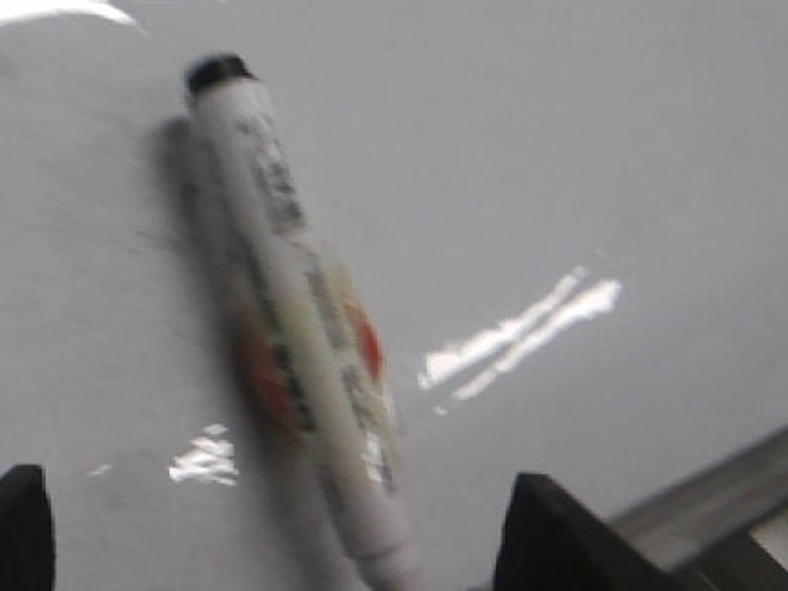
Question: What tool-frame translation puts the tip on the marker @ column 312, row 332?
Answer: It needs 7mm right, 2mm up and 59mm forward.

